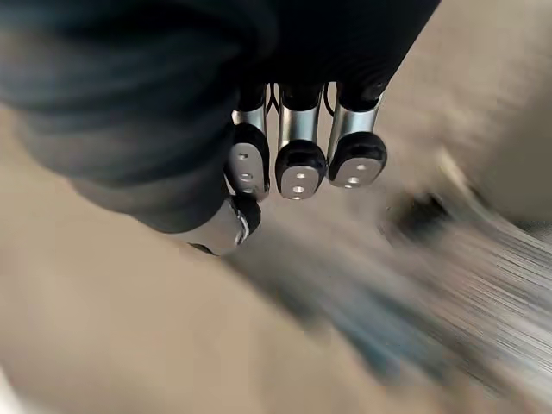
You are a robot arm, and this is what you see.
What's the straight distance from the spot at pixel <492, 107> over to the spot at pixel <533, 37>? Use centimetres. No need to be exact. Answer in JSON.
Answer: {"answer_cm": 16}
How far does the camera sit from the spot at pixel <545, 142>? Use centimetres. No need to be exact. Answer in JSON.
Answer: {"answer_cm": 45}
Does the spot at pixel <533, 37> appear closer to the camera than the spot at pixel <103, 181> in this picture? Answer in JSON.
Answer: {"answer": false}
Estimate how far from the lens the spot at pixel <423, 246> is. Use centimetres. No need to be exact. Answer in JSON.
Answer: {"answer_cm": 50}
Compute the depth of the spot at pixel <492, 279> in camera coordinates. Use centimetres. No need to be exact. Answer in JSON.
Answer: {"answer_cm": 45}
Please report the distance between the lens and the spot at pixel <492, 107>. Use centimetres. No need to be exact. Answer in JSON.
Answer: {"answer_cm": 49}
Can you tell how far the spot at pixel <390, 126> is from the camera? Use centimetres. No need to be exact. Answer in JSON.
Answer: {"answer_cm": 56}
